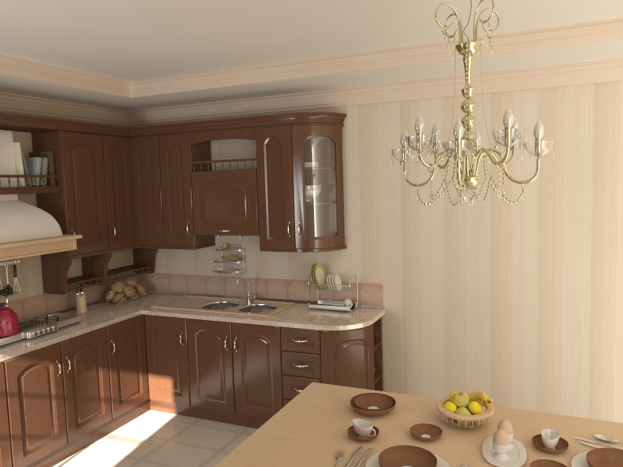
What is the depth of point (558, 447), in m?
2.020
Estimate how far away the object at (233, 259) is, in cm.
452.1
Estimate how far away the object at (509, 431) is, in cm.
205.4
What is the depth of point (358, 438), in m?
2.155
